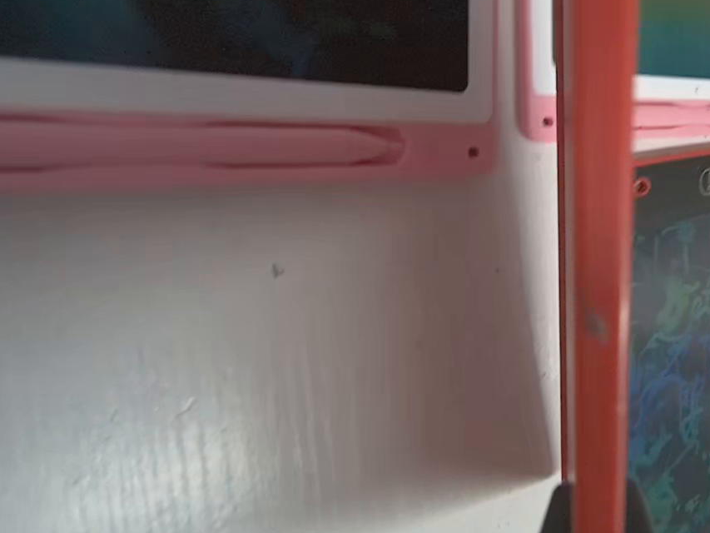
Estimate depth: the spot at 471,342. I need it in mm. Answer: 202 mm.
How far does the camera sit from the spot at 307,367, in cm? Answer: 18.1 cm.
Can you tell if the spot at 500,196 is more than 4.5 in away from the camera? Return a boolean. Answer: True
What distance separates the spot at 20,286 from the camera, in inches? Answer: 6.0 in.
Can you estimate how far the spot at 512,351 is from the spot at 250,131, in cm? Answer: 11.7 cm.
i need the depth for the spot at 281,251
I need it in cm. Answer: 17.0 cm.
